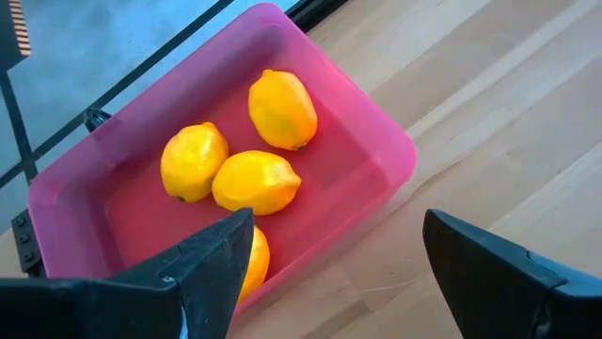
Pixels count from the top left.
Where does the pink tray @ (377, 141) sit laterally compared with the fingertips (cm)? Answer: 5.1 centimetres right.
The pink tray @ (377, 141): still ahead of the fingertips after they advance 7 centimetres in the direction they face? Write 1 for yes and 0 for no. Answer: 1
